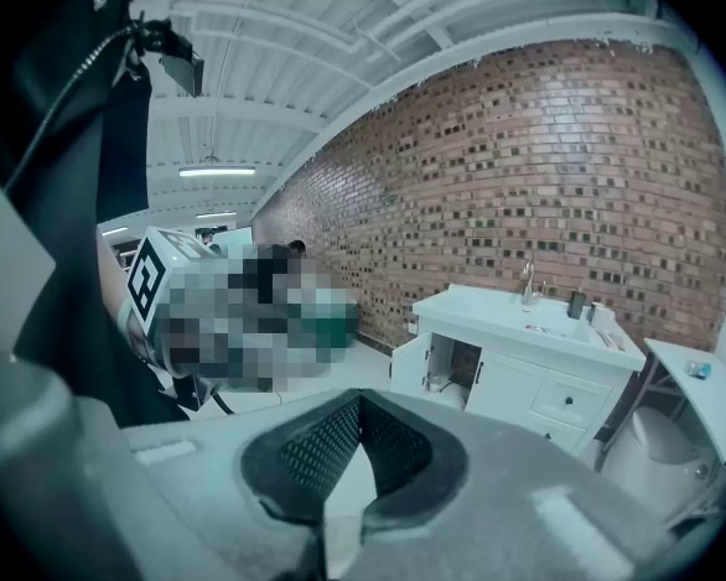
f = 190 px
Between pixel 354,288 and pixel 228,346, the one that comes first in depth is pixel 228,346.
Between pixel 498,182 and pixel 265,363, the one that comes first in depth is pixel 265,363.
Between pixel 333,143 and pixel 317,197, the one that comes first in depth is pixel 333,143.
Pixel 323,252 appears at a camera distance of 2.36 m.
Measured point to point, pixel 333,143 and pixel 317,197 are 0.70 m apart.
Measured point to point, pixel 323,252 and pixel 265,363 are 2.35 m apart.
